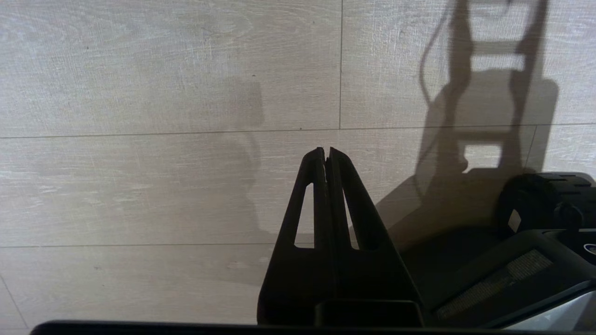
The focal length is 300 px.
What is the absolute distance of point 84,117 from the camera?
0.43 meters

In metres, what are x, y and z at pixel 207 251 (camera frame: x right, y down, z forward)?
(-0.161, 0.142, 0.520)

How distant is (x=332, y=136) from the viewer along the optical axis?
440 millimetres

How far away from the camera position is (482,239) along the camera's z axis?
0.47m

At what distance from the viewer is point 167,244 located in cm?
51.6

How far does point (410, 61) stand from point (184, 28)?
0.30 m

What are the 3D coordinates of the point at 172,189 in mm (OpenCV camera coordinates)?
(-201, 31, 476)

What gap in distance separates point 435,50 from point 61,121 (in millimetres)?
533

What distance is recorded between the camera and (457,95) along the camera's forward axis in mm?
416

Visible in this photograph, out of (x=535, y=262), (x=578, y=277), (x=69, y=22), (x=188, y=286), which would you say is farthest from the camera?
(x=188, y=286)

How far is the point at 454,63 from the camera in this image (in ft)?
1.31

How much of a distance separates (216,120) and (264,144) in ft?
0.25

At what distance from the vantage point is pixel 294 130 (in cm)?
43.7

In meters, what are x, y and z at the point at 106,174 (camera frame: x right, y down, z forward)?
(-0.303, 0.008, 0.468)

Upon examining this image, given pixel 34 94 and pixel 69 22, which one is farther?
pixel 34 94

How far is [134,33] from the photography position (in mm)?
390

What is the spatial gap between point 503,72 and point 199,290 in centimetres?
59.8

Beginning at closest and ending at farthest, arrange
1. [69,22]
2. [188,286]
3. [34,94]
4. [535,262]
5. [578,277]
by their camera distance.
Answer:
1. [578,277]
2. [535,262]
3. [69,22]
4. [34,94]
5. [188,286]

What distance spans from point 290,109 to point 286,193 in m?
0.13

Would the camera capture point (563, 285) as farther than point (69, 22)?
No

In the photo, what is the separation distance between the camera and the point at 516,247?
29.6 centimetres

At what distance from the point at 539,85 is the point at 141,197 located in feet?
1.99

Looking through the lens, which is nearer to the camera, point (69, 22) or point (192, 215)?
point (69, 22)
